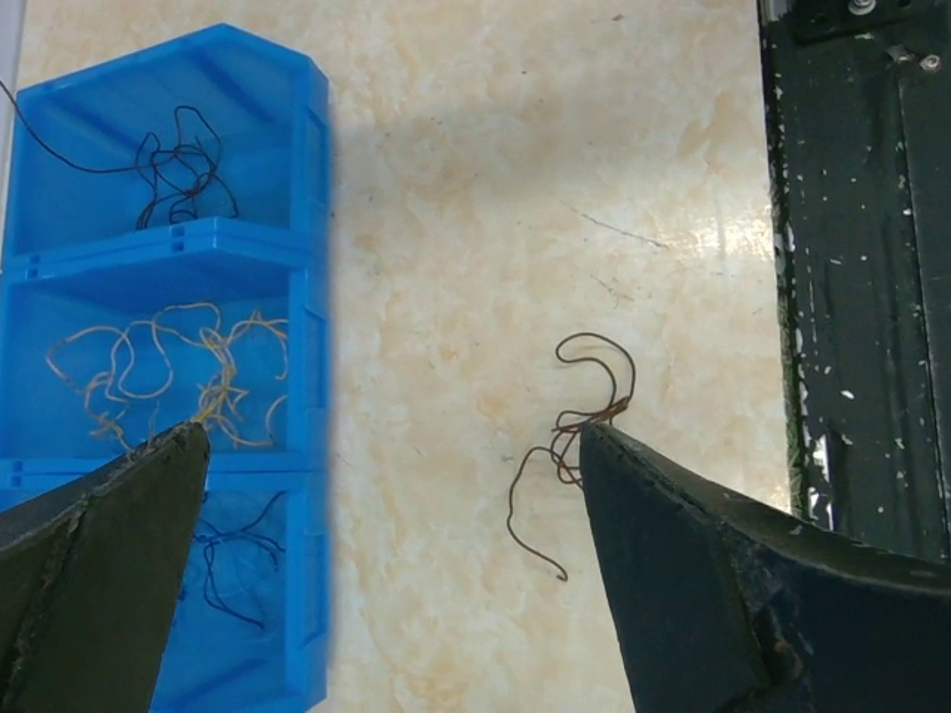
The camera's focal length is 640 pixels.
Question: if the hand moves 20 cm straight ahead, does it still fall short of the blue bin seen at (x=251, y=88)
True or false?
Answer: true

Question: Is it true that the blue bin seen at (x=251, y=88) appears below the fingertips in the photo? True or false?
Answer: false

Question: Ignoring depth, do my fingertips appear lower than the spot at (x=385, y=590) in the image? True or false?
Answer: false

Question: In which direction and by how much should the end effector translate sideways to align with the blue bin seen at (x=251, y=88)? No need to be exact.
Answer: left: 11 cm

